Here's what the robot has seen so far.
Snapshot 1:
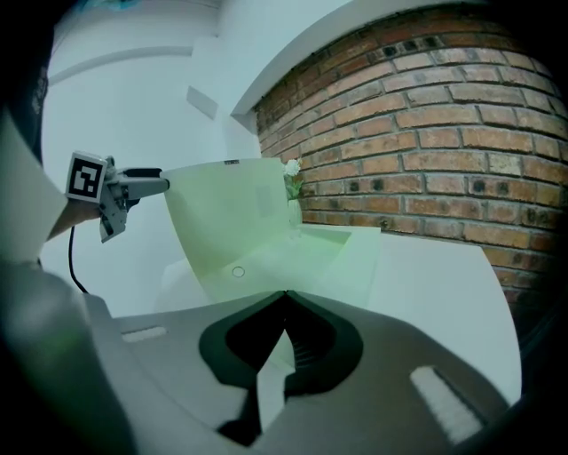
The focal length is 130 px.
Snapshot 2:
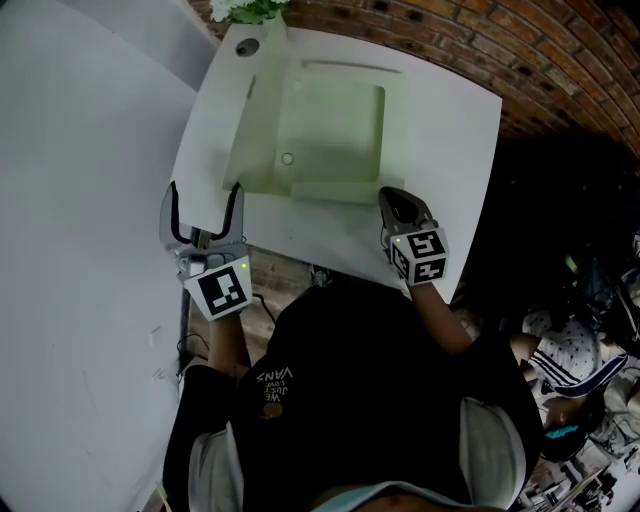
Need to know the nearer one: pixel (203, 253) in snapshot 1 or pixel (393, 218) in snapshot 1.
pixel (203, 253) in snapshot 1

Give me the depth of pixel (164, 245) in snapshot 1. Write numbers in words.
fifty-six centimetres

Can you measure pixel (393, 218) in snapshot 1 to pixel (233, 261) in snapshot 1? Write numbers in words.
forty-seven centimetres

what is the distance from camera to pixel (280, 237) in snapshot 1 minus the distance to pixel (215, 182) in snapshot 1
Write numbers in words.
fifteen centimetres

